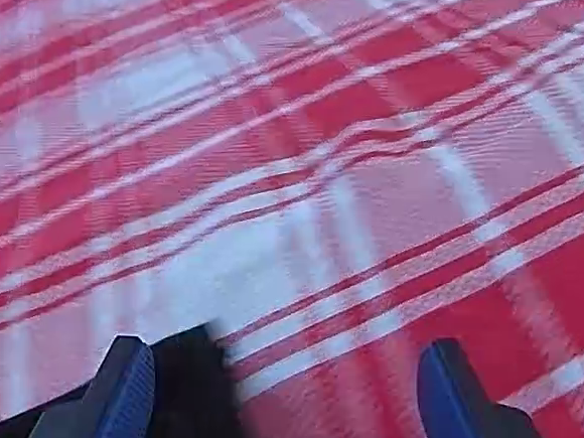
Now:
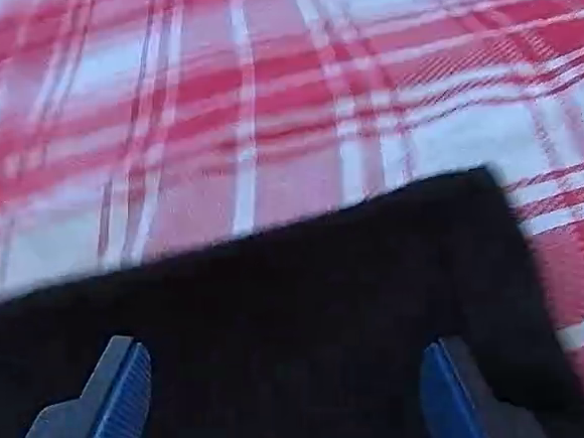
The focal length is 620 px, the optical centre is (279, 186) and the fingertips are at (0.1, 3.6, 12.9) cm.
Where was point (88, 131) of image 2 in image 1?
out of view
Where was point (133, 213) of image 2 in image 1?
out of view
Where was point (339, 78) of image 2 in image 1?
[106, 201]
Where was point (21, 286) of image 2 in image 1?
out of view
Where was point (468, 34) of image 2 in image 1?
[238, 125]
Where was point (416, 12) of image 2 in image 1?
[191, 101]
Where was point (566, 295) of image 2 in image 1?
out of view
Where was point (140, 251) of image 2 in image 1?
out of view
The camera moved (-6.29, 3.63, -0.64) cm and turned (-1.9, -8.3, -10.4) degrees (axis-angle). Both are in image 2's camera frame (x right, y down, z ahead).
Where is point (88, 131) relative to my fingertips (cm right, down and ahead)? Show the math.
In image 1: out of view, so can't triangulate
Depth by eye ≈ 30.5 cm
Right of the camera ≈ -9.8 cm
Down from the camera ≈ -2.8 cm
From the fingertips = (right, down, depth) − fingertips = (-9.8, -2.8, 30.5) − (0.1, 3.6, 12.9) = (-9.9, -6.4, 17.6) cm
Would the fingertips close on that exact spot? no
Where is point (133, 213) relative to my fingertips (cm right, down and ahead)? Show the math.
In image 1: out of view, so can't triangulate
Depth by eye ≈ 23.5 cm
Right of the camera ≈ -5.7 cm
Down from the camera ≈ 1.1 cm
From the fingertips = (right, down, depth) − fingertips = (-5.7, 1.1, 23.5) − (0.1, 3.6, 12.9) = (-5.8, -2.5, 10.6) cm
Would the fingertips close on that exact spot? no
